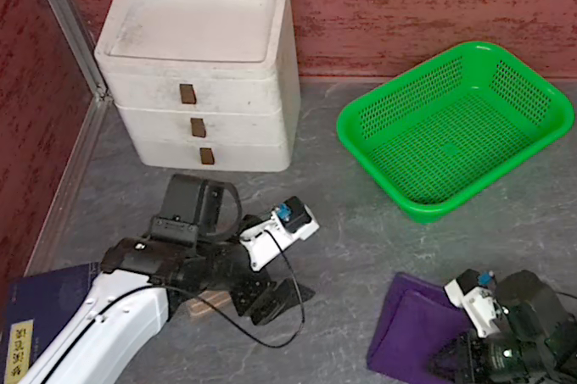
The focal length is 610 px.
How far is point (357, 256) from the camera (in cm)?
99.0
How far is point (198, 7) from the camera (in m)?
1.012
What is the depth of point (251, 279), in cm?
72.7
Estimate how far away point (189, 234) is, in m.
0.648
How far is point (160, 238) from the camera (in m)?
0.652
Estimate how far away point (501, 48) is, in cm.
115.7
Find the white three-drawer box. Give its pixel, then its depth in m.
(202, 68), 0.903 m
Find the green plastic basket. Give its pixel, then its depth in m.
(428, 136), 1.141 m
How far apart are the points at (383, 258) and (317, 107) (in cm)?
35.3
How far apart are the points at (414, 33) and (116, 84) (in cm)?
54.7
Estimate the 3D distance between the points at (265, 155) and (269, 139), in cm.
5.5
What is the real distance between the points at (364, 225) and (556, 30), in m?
0.529
